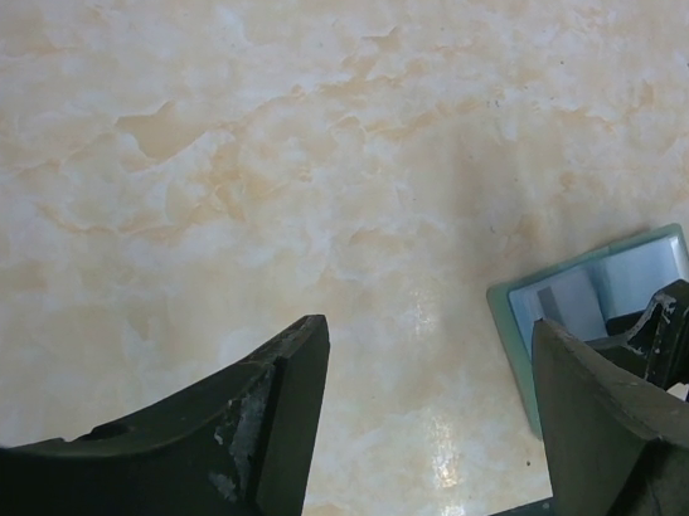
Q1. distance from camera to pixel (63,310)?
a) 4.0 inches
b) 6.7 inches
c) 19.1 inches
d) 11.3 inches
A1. d) 11.3 inches

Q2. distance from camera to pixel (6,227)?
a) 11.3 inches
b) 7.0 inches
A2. a) 11.3 inches

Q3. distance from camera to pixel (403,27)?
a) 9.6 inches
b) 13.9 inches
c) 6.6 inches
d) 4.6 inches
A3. b) 13.9 inches

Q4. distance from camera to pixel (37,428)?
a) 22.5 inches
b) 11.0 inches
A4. b) 11.0 inches

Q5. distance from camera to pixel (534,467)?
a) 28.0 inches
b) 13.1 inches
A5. b) 13.1 inches

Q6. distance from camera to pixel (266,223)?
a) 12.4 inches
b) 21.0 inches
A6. a) 12.4 inches

